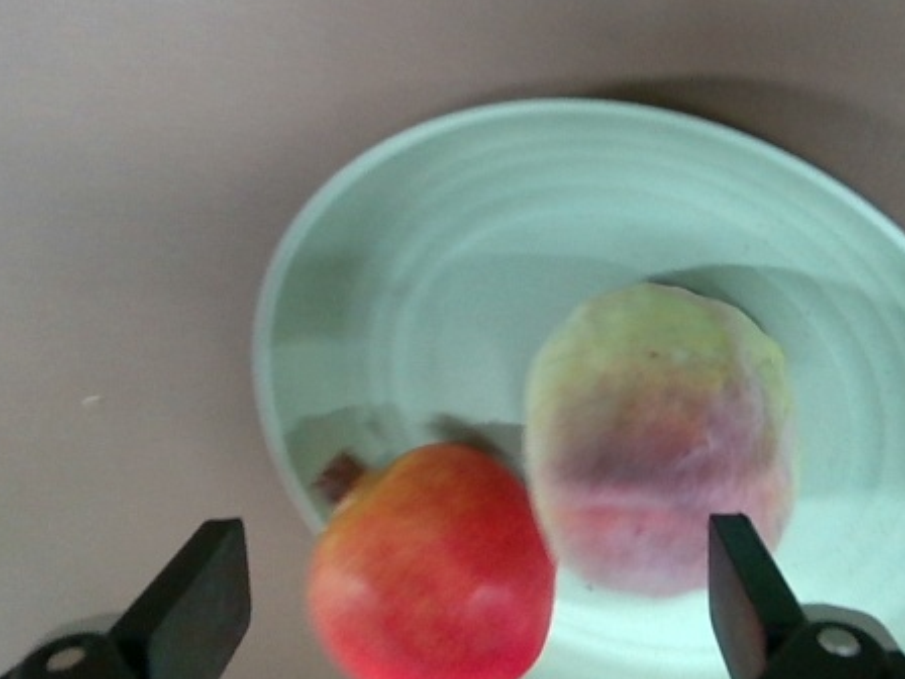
(1) How wide does the peach near column 657, row 393 measure?
[A] 2.8 inches
[B] 1.5 inches
Solution: [A]
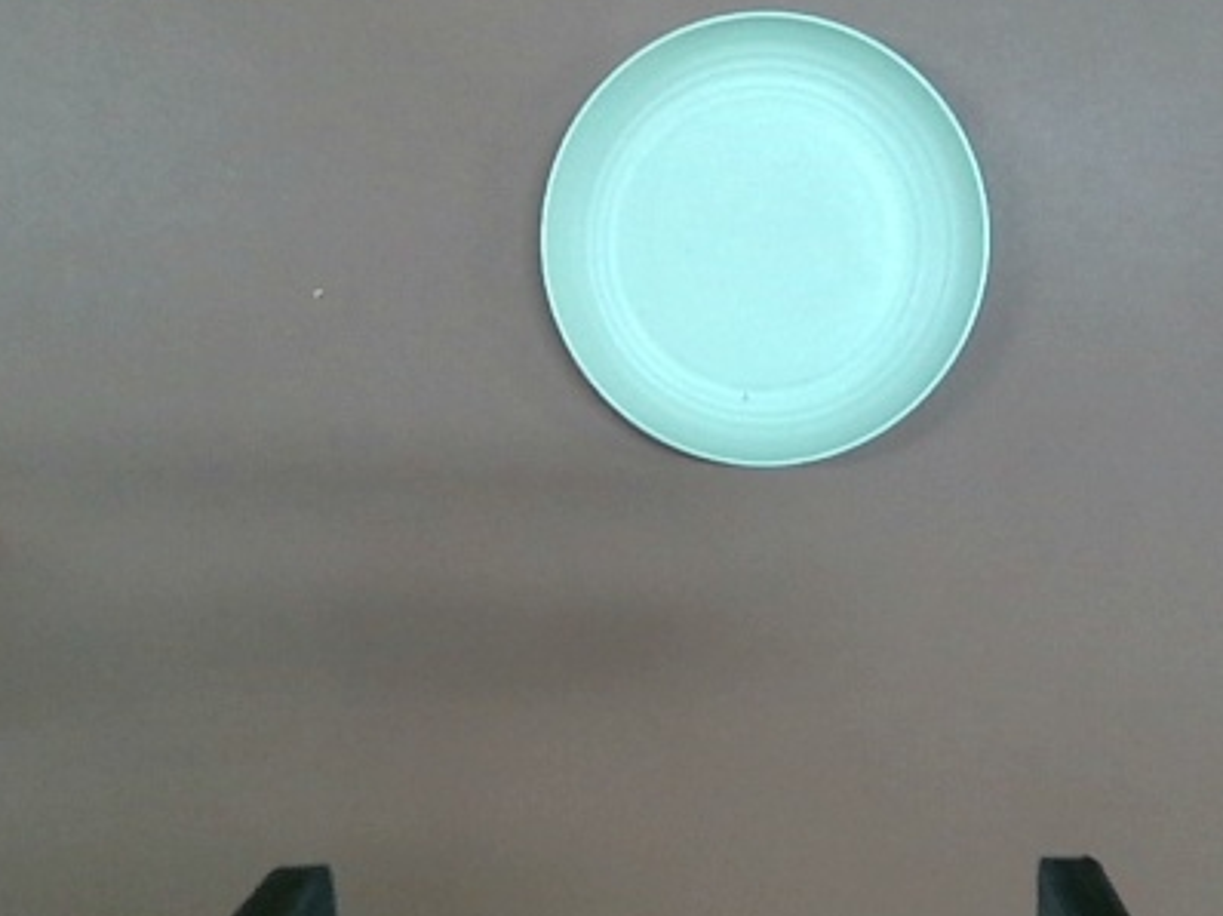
(2) How wide does the green plate measure?
[A] 8.9 inches
[B] 4.1 inches
[C] 1.9 inches
[D] 0.9 inches
Solution: [A]
